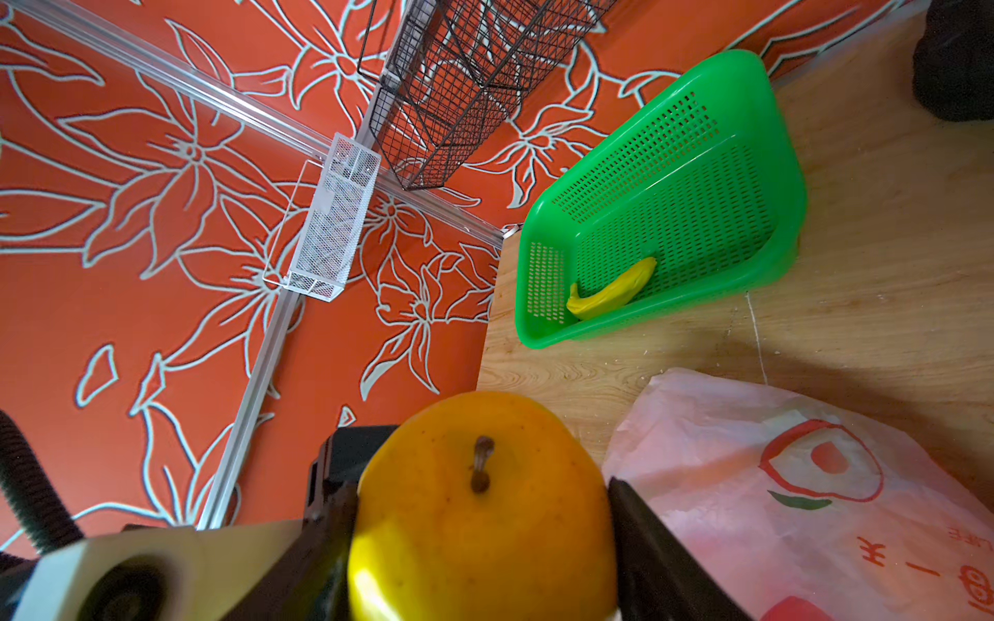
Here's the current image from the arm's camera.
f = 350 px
1. Cropping slivers off the image's upper edge, which object is lost sooner, the yellow fruit at (498, 552) or the banana at (619, 292)?
the banana
2. Suppose a lens blur is added that grows stronger with distance from the camera. Which of the yellow fruit at (498, 552) or the banana at (619, 292) would be more blurred?
the banana
3. A robot must accept the correct claim about distance to the camera. Which does it accept: the banana at (619, 292) is nearer or the yellow fruit at (498, 552) is nearer?
the yellow fruit is nearer
